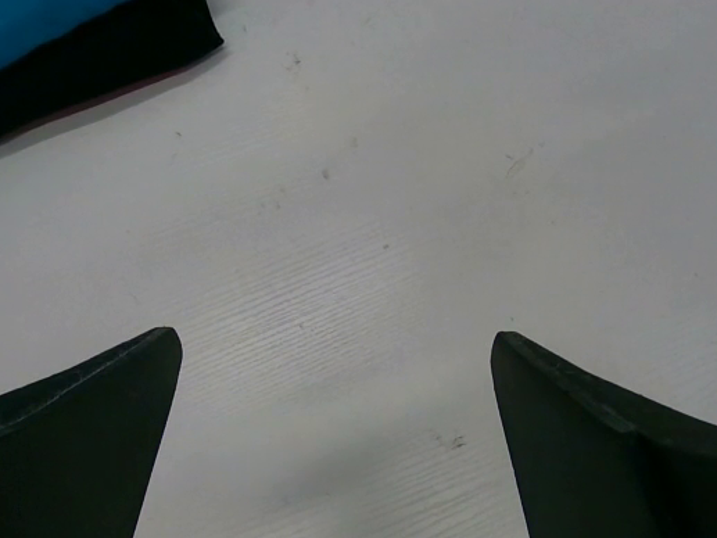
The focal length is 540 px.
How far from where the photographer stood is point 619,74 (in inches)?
15.17

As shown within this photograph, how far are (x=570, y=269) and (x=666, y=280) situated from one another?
6.5 centimetres

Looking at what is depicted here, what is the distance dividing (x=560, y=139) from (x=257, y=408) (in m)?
0.269

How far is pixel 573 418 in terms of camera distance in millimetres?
96

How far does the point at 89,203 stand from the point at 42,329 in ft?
0.278

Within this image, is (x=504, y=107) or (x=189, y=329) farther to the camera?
(x=504, y=107)

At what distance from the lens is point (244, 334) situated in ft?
1.102

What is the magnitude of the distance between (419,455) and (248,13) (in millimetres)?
319

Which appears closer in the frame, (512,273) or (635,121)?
(512,273)

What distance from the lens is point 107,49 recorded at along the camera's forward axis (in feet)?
1.078

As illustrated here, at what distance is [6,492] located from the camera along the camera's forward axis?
0.077 meters

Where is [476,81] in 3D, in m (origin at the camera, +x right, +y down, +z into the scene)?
(0.082, -0.130, 0.379)

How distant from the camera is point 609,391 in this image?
0.098m

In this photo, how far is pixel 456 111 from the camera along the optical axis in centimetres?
37.3

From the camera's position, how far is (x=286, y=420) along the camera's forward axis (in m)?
0.327

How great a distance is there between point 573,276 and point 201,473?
0.263 metres

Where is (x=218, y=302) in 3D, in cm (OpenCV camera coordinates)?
(-8.8, 2.1, 33.9)

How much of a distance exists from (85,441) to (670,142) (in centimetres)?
40.3

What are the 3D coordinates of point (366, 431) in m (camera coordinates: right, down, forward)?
(0.005, 0.099, 0.327)

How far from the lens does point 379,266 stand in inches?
13.73
